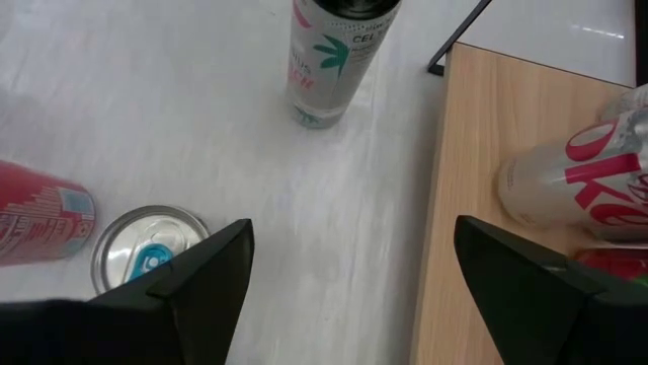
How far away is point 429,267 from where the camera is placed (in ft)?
0.858

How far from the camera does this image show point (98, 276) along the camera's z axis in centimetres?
14.2

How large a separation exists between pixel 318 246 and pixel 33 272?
0.748 feet

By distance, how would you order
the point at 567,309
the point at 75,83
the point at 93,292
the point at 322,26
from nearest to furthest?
1. the point at 567,309
2. the point at 322,26
3. the point at 93,292
4. the point at 75,83

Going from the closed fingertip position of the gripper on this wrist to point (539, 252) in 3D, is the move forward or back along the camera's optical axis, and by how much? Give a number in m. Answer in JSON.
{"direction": "back", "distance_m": 0.031}

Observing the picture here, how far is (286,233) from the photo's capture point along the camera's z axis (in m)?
0.293

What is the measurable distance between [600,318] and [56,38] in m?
0.407

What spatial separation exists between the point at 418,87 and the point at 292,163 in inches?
6.09

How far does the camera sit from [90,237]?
266 millimetres

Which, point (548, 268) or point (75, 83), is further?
point (75, 83)

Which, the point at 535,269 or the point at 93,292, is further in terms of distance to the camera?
the point at 93,292

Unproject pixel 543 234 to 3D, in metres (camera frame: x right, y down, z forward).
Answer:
(0.185, 0.043, 0.276)

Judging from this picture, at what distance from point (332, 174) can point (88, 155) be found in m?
0.213

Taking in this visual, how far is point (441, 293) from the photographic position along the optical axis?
0.848 feet

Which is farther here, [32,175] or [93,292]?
[93,292]

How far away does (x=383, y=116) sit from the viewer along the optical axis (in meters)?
0.329

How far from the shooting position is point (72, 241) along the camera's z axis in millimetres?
240

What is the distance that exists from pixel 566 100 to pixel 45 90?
1.552 feet

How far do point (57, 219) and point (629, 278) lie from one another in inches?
15.13

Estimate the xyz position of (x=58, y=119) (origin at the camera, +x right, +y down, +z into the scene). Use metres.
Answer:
(-0.230, -0.055, 0.282)

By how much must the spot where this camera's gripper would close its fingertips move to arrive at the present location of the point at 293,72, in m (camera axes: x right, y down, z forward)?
(-0.033, -0.097, 0.125)

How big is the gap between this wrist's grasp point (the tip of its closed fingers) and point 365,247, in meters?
0.198

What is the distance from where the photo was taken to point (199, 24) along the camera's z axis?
0.318 meters

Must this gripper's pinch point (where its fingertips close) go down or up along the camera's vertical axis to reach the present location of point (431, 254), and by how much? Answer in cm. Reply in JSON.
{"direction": "down", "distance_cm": 3.9}

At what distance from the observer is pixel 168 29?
312 mm

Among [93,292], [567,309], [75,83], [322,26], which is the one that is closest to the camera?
[567,309]

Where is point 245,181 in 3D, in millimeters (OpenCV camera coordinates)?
(-71, -1, 297)
